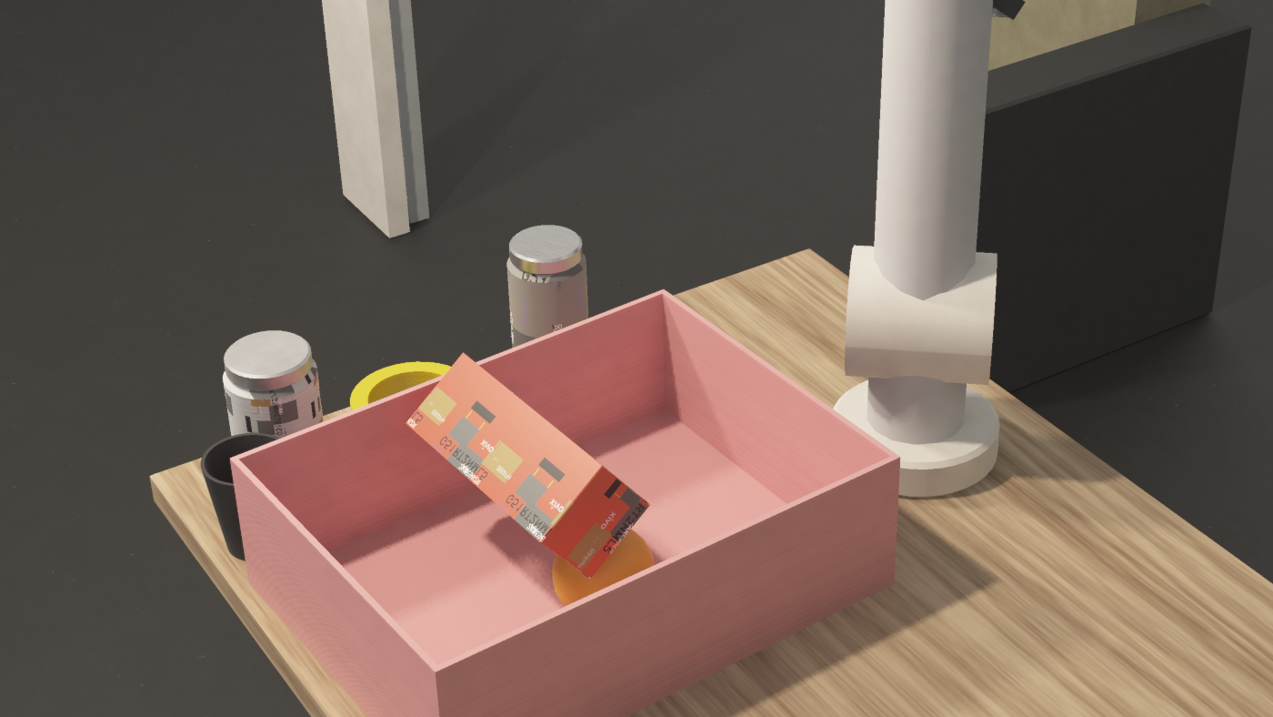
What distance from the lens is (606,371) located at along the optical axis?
1.84 meters

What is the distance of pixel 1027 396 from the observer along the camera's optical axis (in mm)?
3061

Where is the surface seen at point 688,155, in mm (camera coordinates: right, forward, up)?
(87, 3680, 338)

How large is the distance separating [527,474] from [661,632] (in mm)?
150

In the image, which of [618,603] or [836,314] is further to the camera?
[836,314]

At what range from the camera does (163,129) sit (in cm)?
380.5

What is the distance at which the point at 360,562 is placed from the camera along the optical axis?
1734mm

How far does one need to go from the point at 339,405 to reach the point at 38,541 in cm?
46.2

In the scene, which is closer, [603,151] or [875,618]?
[875,618]

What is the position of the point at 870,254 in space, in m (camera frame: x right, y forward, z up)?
(0.186, 1.754, 0.083)

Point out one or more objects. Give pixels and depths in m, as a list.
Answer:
- jar (546, 282): 1.863 m

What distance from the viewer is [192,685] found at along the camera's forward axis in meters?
2.60

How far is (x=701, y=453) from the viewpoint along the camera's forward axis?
184.6 cm

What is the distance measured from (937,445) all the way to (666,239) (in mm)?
1685

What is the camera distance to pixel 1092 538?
174.3 centimetres

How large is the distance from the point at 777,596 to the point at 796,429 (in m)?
0.16

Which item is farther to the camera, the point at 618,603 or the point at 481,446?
the point at 481,446

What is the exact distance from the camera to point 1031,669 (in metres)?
1.61
